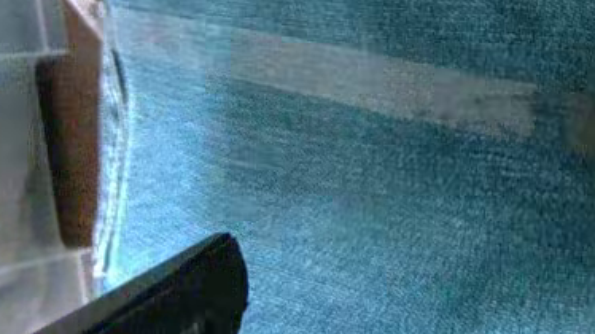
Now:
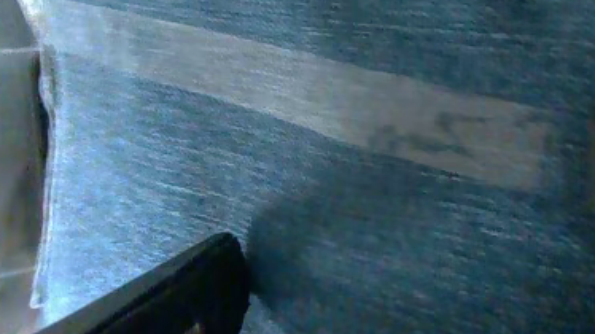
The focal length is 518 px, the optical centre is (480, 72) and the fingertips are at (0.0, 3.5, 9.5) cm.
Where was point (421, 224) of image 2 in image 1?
[456, 171]
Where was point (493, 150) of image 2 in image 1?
[508, 115]
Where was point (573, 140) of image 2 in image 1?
[563, 107]
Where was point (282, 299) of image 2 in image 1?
[336, 242]
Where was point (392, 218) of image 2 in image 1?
[433, 169]
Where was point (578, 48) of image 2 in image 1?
[565, 43]
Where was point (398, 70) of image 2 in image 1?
[436, 62]
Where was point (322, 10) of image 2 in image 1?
[376, 18]
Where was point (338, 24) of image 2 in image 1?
[388, 29]
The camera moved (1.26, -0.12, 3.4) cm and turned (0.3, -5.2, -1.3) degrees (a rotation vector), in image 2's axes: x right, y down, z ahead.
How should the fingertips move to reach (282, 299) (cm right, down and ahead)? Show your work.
Match in image 1: (336, 242)
Lens distortion: small
With the camera's turn undone = (336, 242) rotated by (-0.3, 5.2, 1.3) degrees = (382, 239)
Disparity in x = 382 - 282 = 100 px
Pixels from centre = 382 - 480 = -98 px
Depth = (focal length * move right - pixels from centre * move ahead) / disparity = (518 * 1.26 - (-98) * 3.4) / 100 = (652.68 - (-333.2)) / 100 = 985.88 / 100 = 9.9 cm
Right of the camera = (x - centre x) * depth / focal length = (282 - 480) * 9.9 / 518 = -3.8 cm
Down from the camera = (y - centre y) * depth / focal length = (299 - 72) * 9.9 / 518 = 4.3 cm
From the fingertips = (right, down, depth) - fingertips = (-3.8, 4.3, 9.9) - (0.0, 3.5, 9.5) = (-3.8, 0.8, 0.4) cm
Between the fingers? maybe
